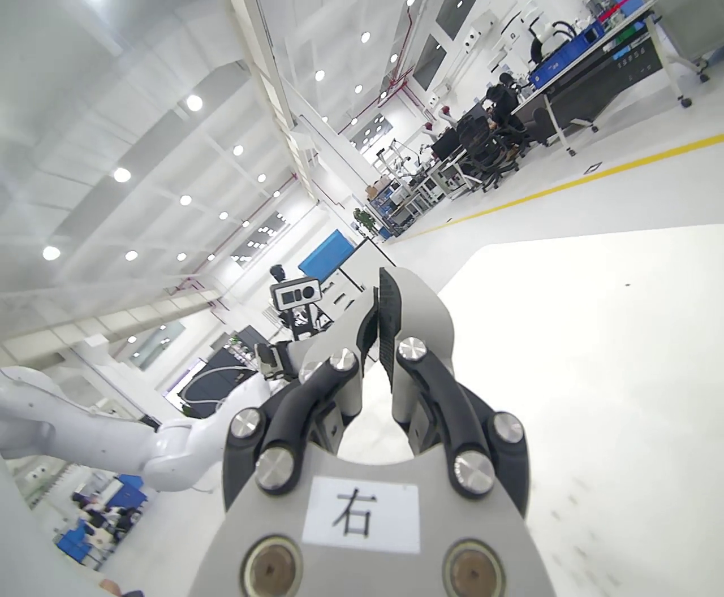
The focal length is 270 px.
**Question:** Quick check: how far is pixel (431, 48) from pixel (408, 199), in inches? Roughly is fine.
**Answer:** about 138 inches

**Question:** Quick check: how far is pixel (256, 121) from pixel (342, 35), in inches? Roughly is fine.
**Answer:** about 78 inches

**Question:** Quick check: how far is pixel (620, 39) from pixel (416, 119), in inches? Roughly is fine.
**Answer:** about 205 inches

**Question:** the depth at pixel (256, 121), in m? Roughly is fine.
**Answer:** about 4.60 metres

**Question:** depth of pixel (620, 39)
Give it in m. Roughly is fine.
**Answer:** about 1.88 metres

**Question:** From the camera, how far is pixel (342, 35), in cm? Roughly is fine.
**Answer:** about 432 centimetres

